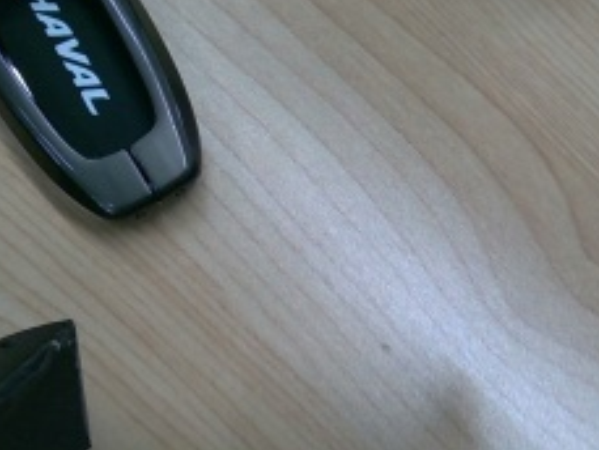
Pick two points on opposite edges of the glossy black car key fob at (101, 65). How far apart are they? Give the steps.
Actual span ≈ 3.9 cm
Endpoints: (9, 119), (156, 34)
Apparent span = √((156 - 9)² + (119 - 34)²) = 170 px
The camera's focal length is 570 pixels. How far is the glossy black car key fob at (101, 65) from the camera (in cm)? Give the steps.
Distance from the camera = focal length × actual span / apparent span = 570 × 3.9 / 170 = 13.1 cm
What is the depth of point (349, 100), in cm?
14.7
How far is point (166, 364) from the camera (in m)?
0.13
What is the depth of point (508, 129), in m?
0.15
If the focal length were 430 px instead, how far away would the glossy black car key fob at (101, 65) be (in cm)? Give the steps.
Distance from the camera = focal length × actual span / apparent span = 430 × 3.9 / 170 = 9.9 cm
